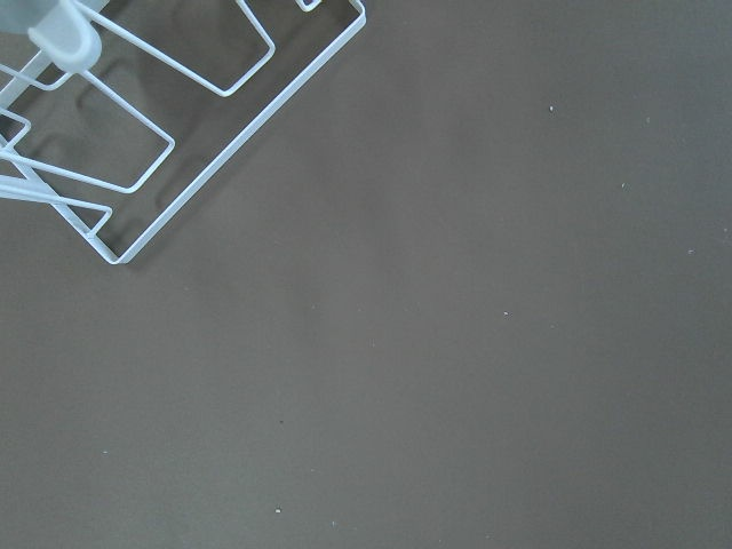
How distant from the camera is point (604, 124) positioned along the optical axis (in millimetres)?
332

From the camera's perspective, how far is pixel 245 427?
0.354 meters

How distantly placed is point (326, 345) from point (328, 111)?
0.495 ft

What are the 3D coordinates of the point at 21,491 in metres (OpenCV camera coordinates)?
(-0.238, 0.147, 0.364)

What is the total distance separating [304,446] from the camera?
0.353m

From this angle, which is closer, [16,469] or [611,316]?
[611,316]

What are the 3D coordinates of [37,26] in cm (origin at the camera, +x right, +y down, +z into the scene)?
(-11.6, -8.8, 18.6)

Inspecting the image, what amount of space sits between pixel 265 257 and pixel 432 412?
0.487 feet

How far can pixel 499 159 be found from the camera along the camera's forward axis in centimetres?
33.6

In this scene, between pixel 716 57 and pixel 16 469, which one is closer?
pixel 716 57

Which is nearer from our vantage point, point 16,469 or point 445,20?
point 445,20

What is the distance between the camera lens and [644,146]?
0.332 meters

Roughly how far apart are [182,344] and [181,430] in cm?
5.8

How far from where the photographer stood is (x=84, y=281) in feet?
1.159

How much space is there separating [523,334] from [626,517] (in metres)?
0.138

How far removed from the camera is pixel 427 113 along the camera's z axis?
0.336 meters

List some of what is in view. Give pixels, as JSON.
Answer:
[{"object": "white wire rack", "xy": [150, 138]}]

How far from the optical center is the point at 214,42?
33.9 centimetres
